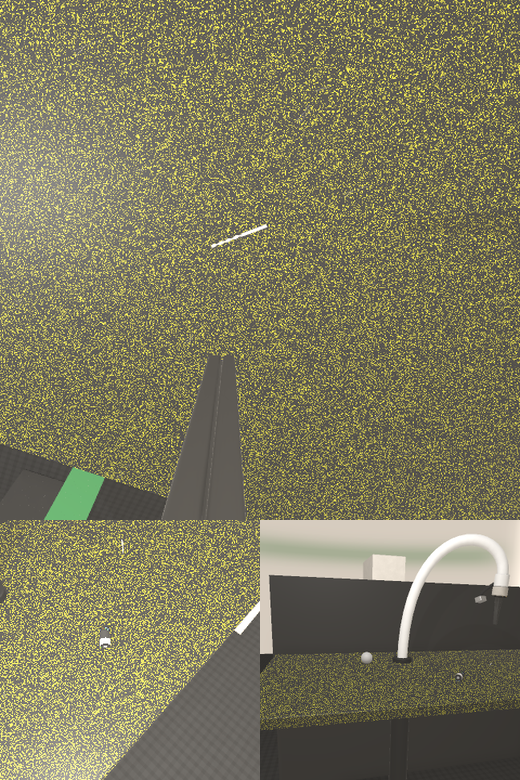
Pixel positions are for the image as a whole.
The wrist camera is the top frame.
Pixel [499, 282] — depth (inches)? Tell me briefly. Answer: Pixel [499, 282] appears at a camera distance of 12.7 in.
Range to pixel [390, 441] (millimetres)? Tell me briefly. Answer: The camera is separated from pixel [390, 441] by 400 mm.
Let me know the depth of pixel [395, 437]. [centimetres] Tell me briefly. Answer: The distance from the camera to pixel [395, 437] is 39.7 cm.
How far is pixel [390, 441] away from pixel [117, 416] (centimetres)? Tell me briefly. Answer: The estimated distance from pixel [117, 416] to pixel [390, 441] is 36.3 cm.
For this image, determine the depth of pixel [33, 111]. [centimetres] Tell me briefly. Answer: In this image, the depth of pixel [33, 111] is roughly 24.2 cm.
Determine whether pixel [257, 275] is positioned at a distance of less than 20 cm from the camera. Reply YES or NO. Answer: NO
